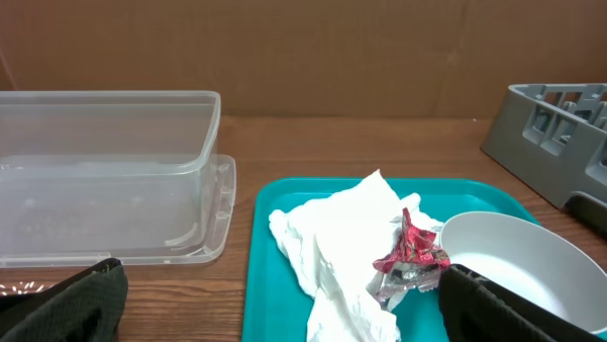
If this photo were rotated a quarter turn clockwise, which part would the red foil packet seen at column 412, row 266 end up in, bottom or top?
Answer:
bottom
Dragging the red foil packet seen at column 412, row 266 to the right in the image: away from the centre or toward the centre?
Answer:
away from the centre
